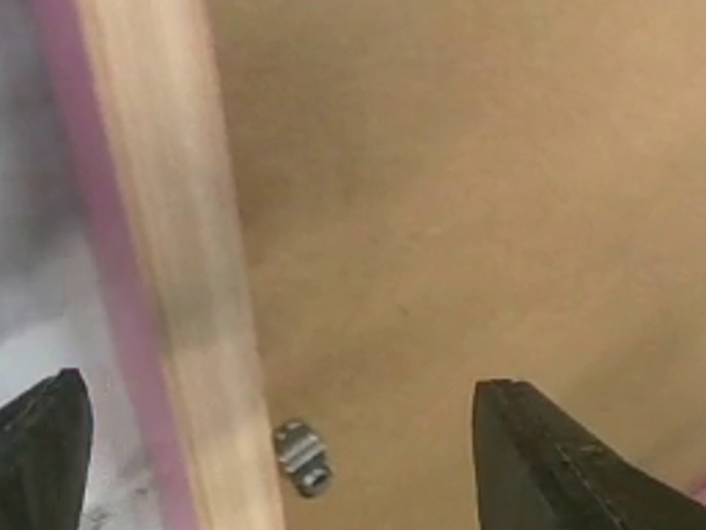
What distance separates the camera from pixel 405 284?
0.192 meters

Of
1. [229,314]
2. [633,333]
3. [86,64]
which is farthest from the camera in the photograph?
[633,333]

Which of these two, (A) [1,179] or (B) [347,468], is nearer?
(A) [1,179]

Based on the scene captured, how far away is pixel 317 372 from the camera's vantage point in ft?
0.618

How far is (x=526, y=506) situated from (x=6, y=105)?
3.28 inches

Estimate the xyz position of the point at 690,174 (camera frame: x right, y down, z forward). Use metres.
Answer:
(0.072, -0.019, 0.230)

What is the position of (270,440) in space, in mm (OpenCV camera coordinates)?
(-15, 31, 190)

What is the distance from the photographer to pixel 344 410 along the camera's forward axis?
199 mm

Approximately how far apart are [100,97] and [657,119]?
124mm

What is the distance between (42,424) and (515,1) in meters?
0.099

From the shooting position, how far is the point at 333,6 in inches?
5.96

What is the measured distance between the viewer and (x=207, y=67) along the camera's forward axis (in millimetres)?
133

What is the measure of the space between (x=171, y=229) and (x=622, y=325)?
0.442 feet

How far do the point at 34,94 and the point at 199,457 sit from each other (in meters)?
0.062

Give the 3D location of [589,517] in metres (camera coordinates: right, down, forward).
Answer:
(0.021, 0.022, 0.094)

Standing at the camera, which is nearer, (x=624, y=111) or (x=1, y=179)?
(x=1, y=179)

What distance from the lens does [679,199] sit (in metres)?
0.233

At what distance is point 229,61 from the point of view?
146 millimetres

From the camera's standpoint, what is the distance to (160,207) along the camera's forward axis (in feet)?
0.455

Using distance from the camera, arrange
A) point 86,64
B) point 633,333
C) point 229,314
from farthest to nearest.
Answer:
1. point 633,333
2. point 229,314
3. point 86,64

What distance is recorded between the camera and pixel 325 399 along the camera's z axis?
19.4 cm

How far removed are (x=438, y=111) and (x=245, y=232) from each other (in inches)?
1.49
